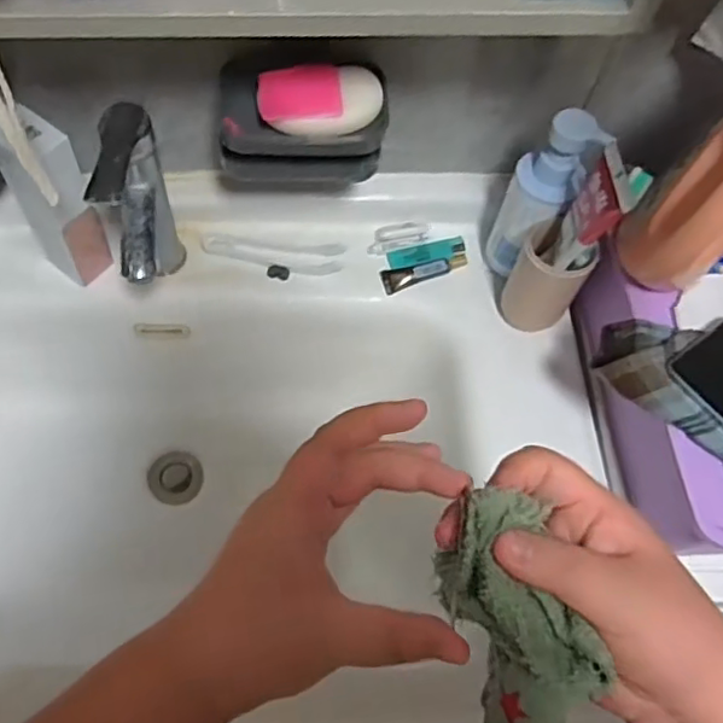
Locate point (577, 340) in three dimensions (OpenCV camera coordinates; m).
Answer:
(0.199, -0.019, 0.680)

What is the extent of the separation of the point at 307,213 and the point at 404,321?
151 mm

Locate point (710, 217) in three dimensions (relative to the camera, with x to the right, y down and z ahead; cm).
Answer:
(22.8, -9.5, 49.0)

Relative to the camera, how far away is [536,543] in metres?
0.27

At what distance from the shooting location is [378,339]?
2.271 ft

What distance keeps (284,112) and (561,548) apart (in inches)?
15.11

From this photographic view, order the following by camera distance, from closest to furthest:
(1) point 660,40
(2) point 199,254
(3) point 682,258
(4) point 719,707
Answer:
(4) point 719,707
(3) point 682,258
(1) point 660,40
(2) point 199,254

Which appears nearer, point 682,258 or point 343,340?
point 682,258

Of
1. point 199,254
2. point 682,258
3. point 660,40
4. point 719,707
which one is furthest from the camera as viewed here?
point 199,254

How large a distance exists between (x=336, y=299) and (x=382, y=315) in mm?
47

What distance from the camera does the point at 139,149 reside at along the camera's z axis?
53.8cm

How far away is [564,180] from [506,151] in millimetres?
102

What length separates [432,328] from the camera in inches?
27.19

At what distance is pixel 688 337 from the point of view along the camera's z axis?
0.56m

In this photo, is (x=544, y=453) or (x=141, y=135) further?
(x=141, y=135)

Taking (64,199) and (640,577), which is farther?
(64,199)

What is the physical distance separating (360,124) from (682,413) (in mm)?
316

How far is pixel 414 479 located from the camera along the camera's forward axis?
0.947ft

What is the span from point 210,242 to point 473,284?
264 millimetres

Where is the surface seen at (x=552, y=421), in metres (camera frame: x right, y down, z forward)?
(0.170, 0.054, 0.655)

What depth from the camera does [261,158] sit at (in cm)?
55.5

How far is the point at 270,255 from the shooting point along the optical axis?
27.42 inches

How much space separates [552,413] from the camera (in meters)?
0.66
